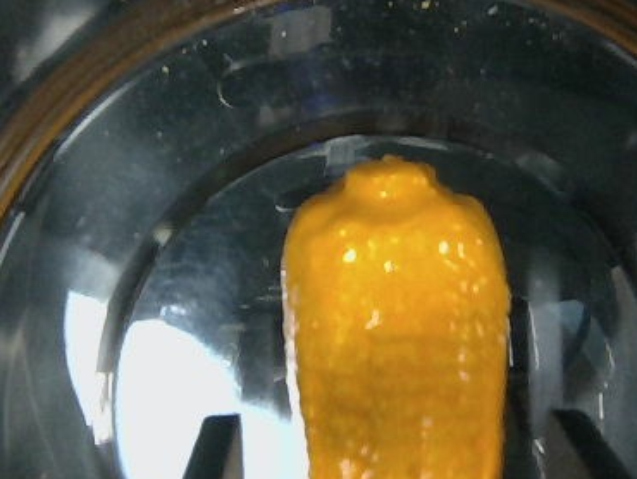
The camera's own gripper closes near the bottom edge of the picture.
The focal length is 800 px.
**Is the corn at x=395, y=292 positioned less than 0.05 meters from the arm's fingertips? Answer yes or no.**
Yes

